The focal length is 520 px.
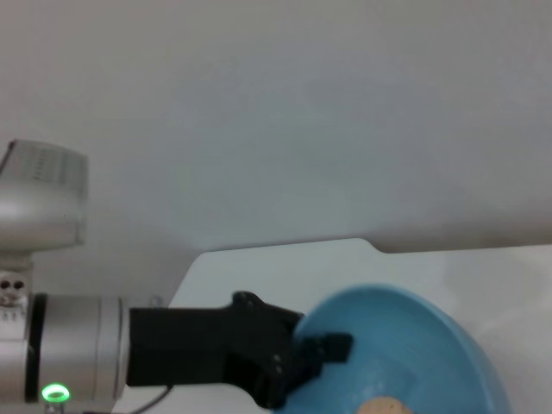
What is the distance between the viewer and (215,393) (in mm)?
600

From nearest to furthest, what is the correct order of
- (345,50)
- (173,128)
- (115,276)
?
(345,50) < (173,128) < (115,276)

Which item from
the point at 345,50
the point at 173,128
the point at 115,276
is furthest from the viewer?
the point at 115,276

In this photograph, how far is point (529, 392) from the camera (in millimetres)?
364

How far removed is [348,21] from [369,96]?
68 millimetres

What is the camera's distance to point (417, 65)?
35.3 centimetres

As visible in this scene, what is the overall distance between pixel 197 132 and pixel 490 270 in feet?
0.99

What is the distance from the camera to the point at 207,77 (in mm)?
451

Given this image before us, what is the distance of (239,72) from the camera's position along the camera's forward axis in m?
0.43

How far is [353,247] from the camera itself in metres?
0.59

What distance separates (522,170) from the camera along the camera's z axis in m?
0.40

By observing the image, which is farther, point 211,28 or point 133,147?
point 133,147

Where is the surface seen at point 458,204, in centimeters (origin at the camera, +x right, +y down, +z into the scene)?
(15.6, -0.3, 46.4)

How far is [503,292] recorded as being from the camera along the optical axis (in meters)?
0.42

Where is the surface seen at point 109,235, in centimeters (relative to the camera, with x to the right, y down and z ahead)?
(-27.5, 4.4, 83.6)

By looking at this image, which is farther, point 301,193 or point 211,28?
point 301,193

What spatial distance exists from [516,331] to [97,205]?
22.72 inches

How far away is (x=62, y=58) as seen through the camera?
1.653ft

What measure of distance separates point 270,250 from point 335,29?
0.40 m

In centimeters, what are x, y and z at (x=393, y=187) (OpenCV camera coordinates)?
(10.3, -1.9, 48.0)

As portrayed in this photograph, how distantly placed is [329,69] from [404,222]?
19.9 cm

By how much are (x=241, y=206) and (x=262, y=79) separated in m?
0.22
